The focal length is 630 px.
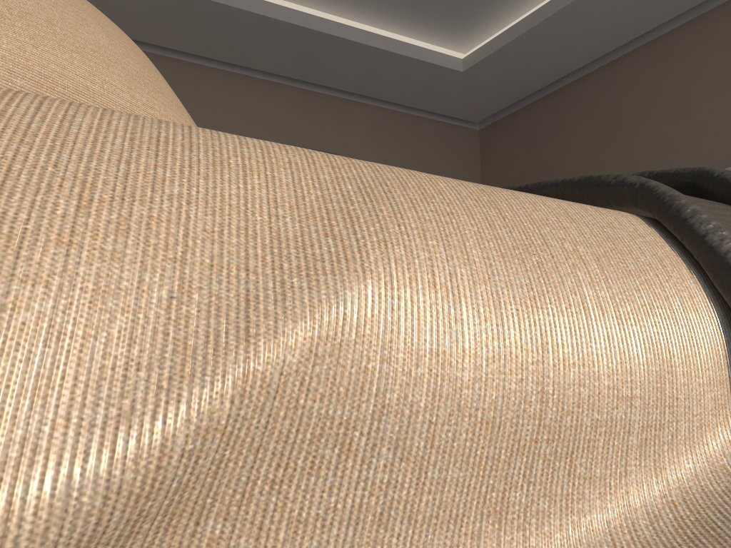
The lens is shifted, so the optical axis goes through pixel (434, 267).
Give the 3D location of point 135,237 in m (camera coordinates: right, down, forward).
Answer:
(-0.10, -0.01, 0.22)

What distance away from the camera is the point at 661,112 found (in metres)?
3.50

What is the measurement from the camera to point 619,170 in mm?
3666

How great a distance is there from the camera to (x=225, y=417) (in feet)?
0.67

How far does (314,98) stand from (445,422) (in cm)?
407

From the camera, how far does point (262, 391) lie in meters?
0.21

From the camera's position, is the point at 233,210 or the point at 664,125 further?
the point at 664,125

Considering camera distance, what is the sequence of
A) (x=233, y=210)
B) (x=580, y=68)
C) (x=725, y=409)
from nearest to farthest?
(x=233, y=210) < (x=725, y=409) < (x=580, y=68)

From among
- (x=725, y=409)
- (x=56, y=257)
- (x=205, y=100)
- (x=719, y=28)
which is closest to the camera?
(x=56, y=257)

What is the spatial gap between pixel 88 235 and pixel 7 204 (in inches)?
1.0

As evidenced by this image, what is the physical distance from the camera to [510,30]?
3609 mm

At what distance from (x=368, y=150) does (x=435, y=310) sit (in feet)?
13.2

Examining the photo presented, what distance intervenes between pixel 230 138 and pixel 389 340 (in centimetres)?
13

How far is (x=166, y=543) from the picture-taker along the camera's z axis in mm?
206

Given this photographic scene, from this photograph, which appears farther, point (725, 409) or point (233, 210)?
point (725, 409)

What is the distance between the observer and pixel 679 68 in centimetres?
345

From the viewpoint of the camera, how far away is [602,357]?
0.32 meters

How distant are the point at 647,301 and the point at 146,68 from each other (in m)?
0.63

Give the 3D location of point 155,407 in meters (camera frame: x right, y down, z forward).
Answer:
(-0.09, 0.04, 0.19)

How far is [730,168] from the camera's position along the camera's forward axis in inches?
122

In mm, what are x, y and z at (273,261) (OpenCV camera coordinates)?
(-63, -2, 244)

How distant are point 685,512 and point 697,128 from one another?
3370mm
